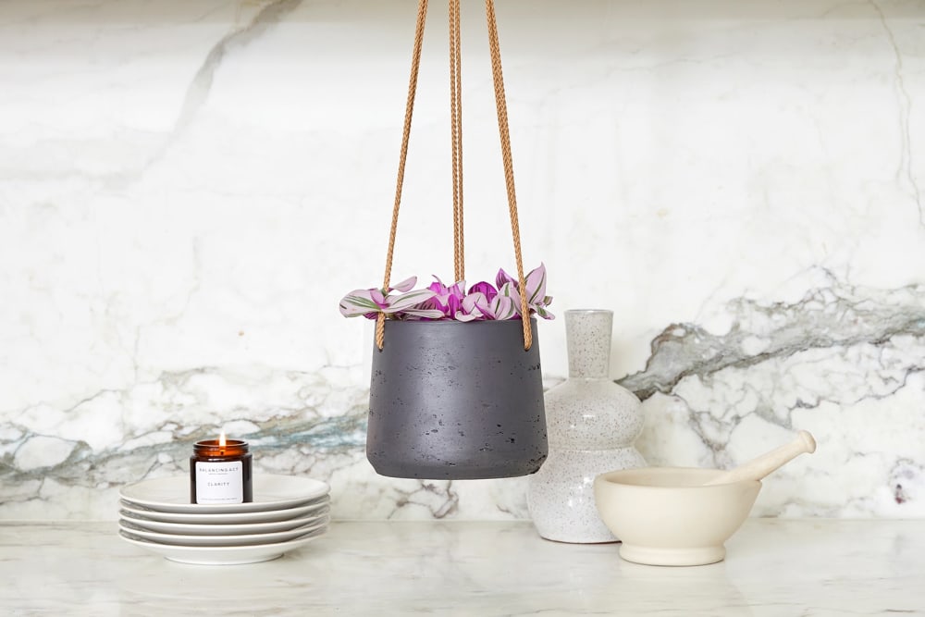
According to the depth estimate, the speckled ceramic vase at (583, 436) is 1.63 meters from the camera.
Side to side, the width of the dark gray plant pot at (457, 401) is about 0.15 meters.
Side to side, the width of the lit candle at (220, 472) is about 0.06 meters.
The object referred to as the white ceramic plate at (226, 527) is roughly 0.20 meters long.
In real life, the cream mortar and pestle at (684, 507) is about 0.22 meters long.
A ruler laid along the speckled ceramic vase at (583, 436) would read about 0.25 meters.
